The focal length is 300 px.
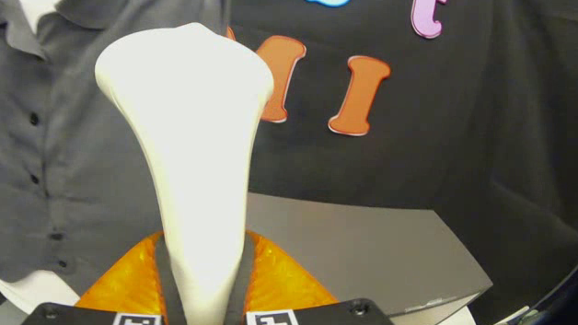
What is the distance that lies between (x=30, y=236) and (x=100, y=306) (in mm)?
425

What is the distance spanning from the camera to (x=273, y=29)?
883 mm

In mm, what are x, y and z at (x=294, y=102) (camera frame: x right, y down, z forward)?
(24, -237, 1023)

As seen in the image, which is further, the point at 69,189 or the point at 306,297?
the point at 69,189

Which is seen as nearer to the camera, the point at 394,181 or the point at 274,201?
the point at 274,201

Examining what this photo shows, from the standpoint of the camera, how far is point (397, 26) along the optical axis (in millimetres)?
919

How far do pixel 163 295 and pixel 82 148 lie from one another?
1.001ft

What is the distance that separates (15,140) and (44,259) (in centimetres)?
22.5

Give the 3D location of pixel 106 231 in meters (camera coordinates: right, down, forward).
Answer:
(-0.240, 0.124, 0.347)

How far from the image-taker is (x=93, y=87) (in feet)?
0.889

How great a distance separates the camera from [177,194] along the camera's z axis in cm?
11.5

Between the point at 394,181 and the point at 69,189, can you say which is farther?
the point at 394,181

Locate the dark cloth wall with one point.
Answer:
(530,138)

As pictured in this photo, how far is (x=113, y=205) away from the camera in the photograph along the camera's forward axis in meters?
0.337

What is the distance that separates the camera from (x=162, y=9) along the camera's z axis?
0.842 feet

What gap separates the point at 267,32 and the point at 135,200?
78.4cm

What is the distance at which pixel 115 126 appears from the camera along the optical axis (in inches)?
11.75

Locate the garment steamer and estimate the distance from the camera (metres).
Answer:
(190, 138), 0.118 metres

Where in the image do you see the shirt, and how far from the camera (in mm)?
(42, 120), 271 mm

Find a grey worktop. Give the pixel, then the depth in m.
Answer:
[373, 258], 0.509 m

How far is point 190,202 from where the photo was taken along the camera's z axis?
0.378 ft
